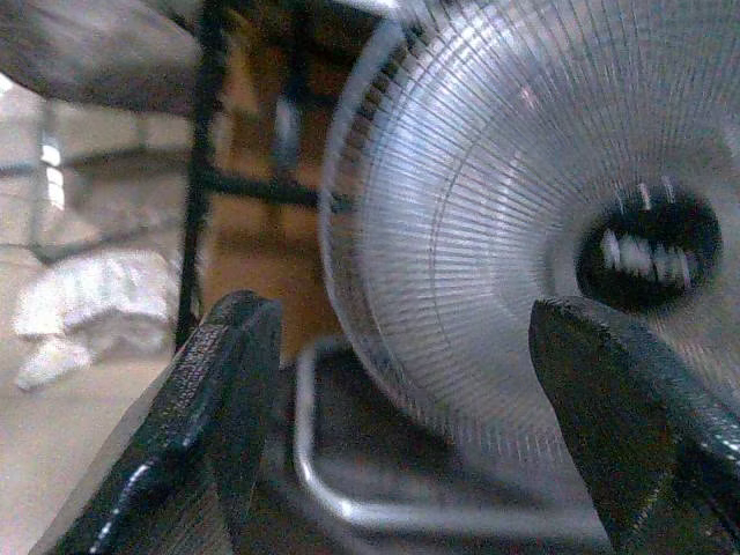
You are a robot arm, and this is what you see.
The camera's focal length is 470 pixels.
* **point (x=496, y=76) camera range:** 11.8 inches
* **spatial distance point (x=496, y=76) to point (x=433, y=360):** 8.5 inches
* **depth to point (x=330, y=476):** 18.0 inches
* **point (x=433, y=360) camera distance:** 15.1 inches
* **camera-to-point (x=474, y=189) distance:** 12.6 inches
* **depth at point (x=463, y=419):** 16.1 inches
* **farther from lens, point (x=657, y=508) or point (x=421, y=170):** point (x=421, y=170)
